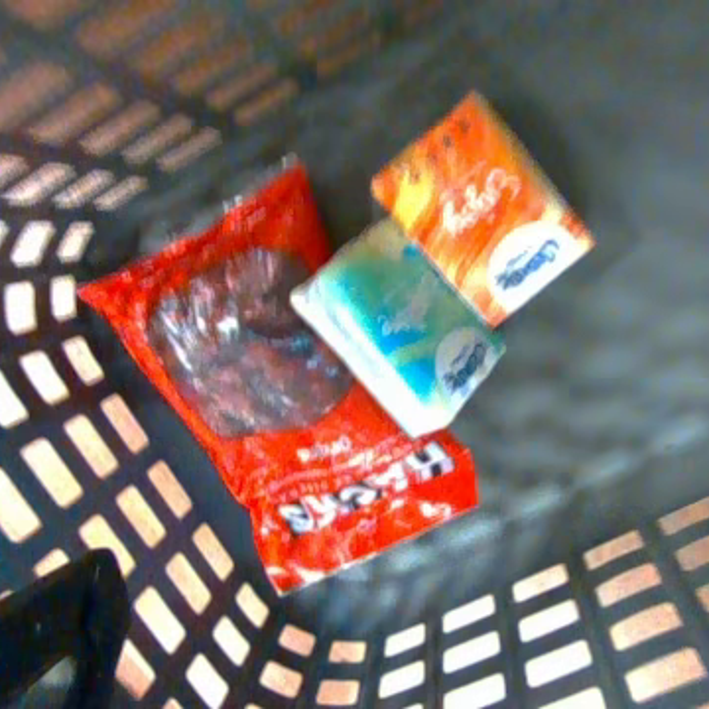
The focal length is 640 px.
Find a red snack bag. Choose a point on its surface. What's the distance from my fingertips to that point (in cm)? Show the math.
Where the fingertips would meet: at (438, 581), depth ≈ 9.5 cm
Red snack bag: at (345, 485), depth ≈ 26.8 cm
Forward = object depth - fingertip depth = 26.8 - 9.5 = 17.3 cm
Right of the fingertips ≈ -4.1 cm
Down from the fingertips ≈ 2.1 cm
Total distance = √(forward² + right² + down²) = √(17.3² + (-4.1)² + 2.1²) = 17.9 cm
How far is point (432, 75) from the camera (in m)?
0.250
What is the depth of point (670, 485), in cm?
28.7
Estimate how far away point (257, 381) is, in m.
0.255
